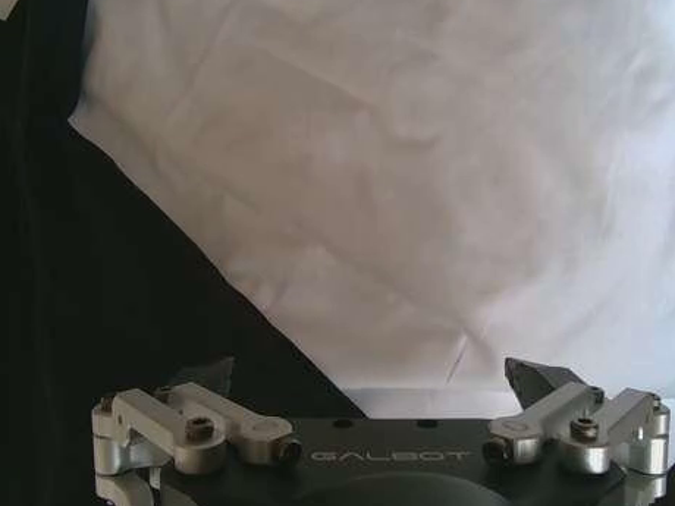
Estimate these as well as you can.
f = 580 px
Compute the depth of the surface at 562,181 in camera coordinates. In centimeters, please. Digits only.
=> 24.7
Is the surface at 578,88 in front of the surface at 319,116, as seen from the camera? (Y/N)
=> Y
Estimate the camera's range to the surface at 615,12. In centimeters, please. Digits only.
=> 24.6
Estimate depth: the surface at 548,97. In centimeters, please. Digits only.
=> 24.9
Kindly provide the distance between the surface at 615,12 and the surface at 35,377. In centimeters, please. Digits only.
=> 35.0
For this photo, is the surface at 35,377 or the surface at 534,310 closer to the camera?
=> surface at 534,310
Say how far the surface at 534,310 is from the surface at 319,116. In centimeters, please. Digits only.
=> 13.8
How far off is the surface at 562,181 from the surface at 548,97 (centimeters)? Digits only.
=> 3.8
